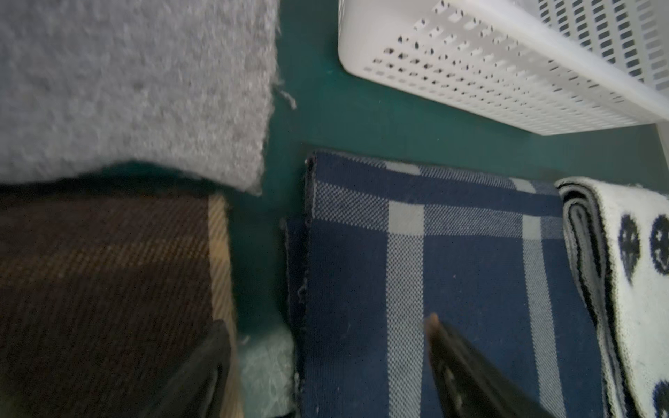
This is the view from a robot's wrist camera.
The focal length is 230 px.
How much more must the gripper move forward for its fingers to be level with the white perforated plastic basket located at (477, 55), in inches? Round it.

4

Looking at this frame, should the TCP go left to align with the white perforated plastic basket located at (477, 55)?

No.

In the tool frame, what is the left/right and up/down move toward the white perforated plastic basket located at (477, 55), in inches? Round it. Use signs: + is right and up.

(3, 4)

